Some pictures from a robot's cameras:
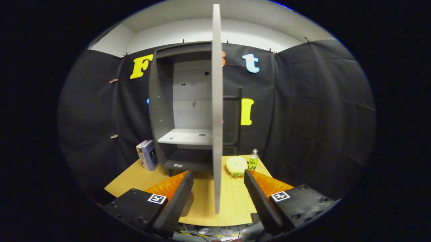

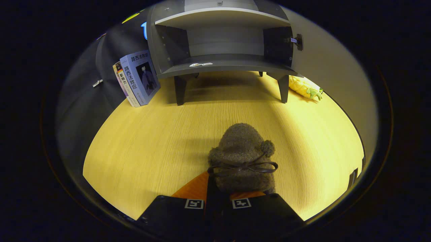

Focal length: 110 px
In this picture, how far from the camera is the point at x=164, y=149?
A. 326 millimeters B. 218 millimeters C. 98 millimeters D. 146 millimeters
B.
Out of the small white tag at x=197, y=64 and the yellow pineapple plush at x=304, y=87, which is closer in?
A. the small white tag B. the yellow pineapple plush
A.
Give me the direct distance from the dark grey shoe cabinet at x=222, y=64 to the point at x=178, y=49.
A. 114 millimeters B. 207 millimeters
B.
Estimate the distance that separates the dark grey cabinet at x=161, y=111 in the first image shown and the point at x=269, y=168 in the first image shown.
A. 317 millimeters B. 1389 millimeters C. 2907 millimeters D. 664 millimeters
B.
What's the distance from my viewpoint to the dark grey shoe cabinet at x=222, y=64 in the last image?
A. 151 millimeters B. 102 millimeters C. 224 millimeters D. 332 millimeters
C.
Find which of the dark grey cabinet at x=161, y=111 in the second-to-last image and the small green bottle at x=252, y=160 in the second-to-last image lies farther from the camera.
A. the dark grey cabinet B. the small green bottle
B.
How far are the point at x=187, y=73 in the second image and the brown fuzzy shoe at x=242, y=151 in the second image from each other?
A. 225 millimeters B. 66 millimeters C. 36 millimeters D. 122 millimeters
A.
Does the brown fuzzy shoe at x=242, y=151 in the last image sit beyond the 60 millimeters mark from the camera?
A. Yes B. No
A.
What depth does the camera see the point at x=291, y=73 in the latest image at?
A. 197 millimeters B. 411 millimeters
A.
